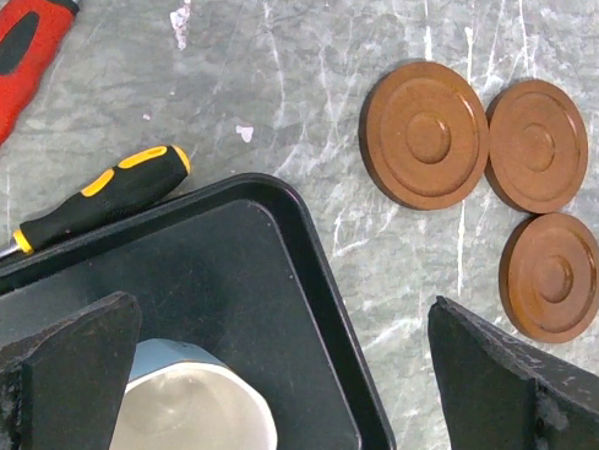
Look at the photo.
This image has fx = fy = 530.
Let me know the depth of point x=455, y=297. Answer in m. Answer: 0.412 m, roughly.
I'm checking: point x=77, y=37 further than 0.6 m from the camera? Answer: no
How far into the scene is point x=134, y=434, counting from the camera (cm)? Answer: It's 30.8 cm away.
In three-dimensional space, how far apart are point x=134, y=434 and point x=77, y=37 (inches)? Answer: It comes to 9.4 in.
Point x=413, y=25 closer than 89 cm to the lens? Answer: yes
